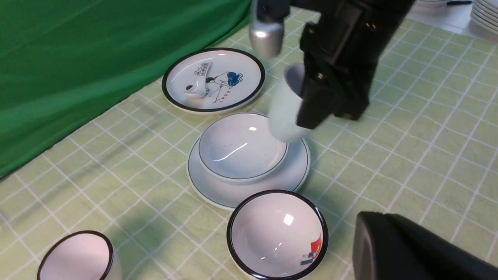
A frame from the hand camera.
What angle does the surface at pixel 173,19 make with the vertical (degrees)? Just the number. 5
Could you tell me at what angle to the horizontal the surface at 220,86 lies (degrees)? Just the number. 1
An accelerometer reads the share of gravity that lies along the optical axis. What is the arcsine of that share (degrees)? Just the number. 47
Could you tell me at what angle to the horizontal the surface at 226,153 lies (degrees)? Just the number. 9
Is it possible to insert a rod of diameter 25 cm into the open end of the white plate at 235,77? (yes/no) No
